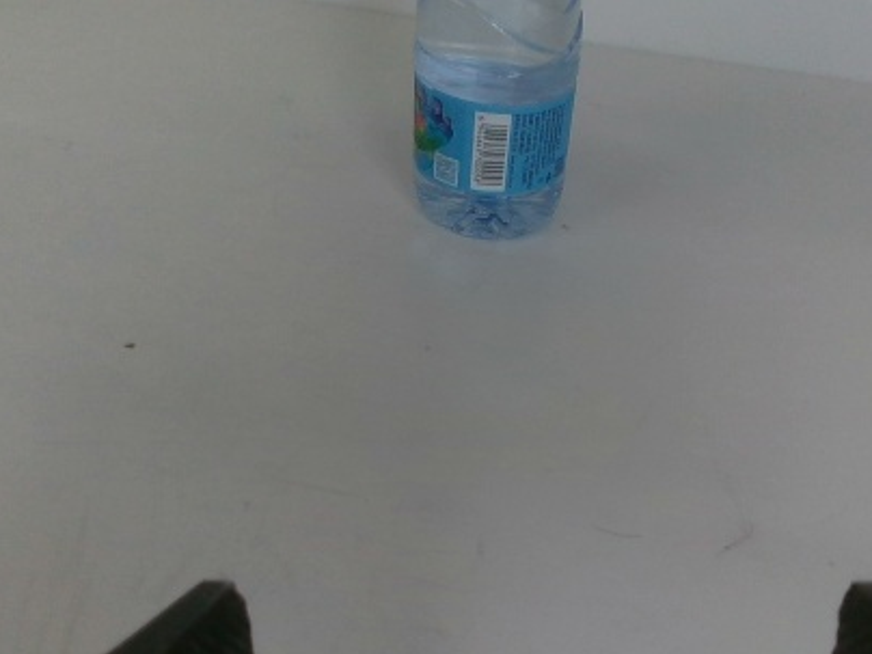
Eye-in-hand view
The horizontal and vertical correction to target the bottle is 0.3 inches to the left and 2.5 inches up.
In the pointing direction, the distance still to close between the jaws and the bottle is 11.1 inches.
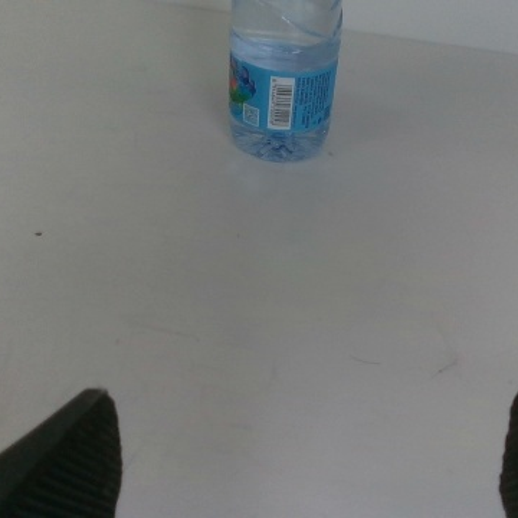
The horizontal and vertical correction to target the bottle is 0.3 inches to the left and 2.5 inches up.
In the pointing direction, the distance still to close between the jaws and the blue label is 11.0 inches.
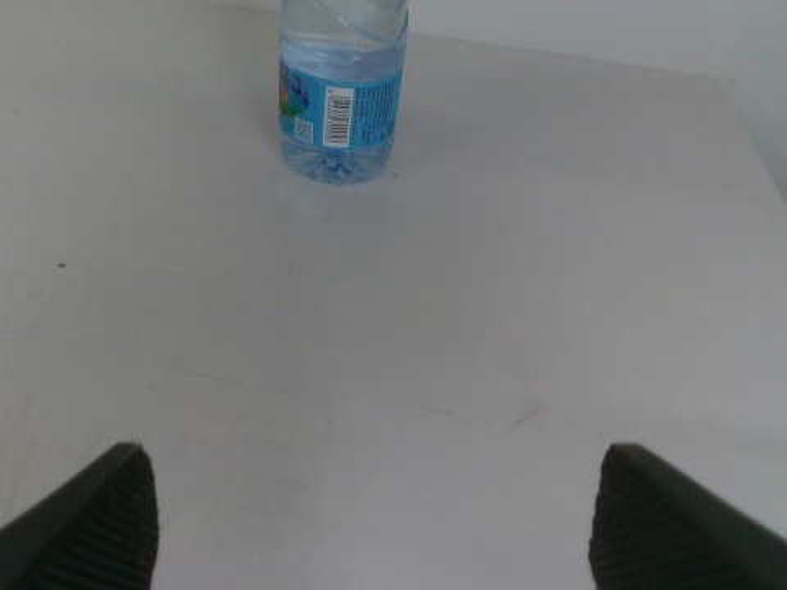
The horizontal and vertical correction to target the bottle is 0.3 inches to the left and 2.5 inches up.
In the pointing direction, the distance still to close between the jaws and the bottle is 11.0 inches.
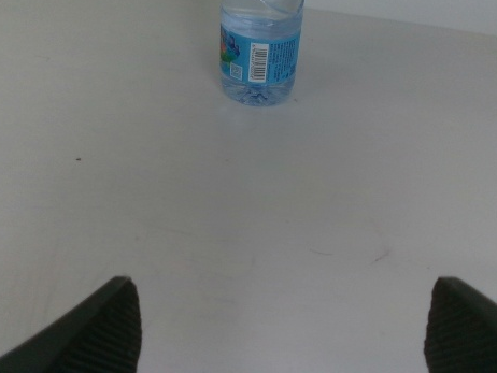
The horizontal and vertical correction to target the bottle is 0.4 inches to the left and 2.5 inches up.
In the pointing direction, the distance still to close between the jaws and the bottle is 11.1 inches.
